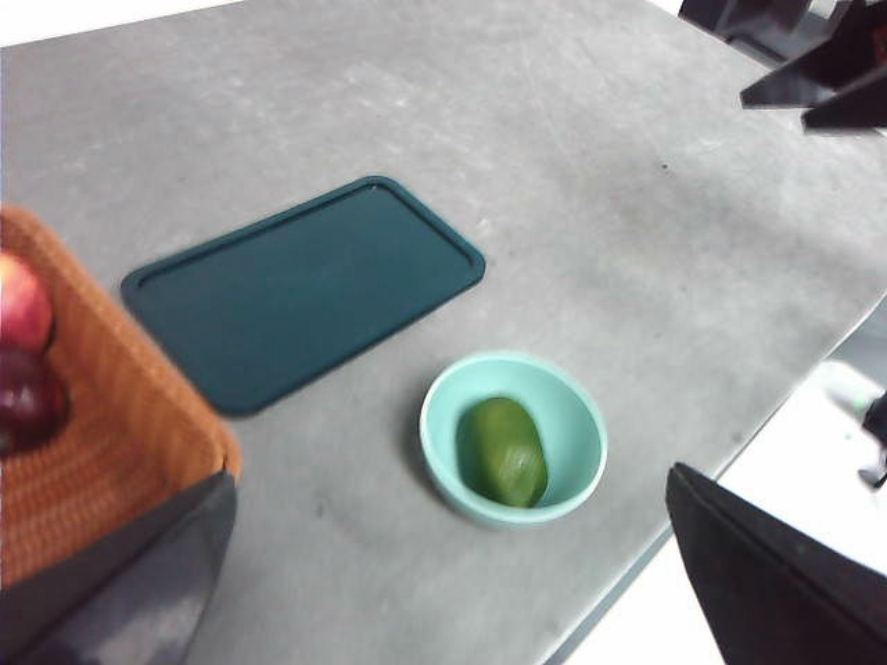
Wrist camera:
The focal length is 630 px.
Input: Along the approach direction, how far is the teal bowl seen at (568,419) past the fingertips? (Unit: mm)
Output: 277 mm.
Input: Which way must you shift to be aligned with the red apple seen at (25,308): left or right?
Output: Left.
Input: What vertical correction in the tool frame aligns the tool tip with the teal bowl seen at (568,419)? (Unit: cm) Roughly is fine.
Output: Down 13 cm.
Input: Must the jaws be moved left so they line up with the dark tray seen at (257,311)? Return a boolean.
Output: True
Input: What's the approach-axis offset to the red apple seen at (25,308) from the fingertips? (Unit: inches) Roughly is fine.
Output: 10 in.
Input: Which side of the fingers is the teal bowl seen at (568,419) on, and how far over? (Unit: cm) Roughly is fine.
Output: Right 8 cm.
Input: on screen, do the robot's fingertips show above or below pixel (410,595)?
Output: Above.
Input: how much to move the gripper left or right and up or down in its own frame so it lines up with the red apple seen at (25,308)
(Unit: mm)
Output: Left 264 mm, then down 50 mm.
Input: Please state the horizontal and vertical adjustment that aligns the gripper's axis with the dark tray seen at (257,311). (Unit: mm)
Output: Left 153 mm, then down 82 mm.
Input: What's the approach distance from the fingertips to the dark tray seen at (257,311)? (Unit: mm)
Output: 354 mm.
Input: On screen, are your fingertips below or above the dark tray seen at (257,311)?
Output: Below.
